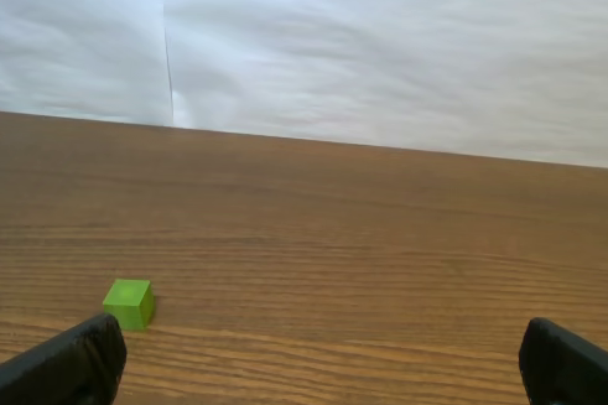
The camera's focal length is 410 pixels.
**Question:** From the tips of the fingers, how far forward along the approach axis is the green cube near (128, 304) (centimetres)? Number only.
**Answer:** 15.4

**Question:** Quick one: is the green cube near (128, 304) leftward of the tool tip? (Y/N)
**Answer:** Y.

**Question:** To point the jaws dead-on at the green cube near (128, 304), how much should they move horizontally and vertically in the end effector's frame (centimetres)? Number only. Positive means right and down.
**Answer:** [-14.4, 12.4]

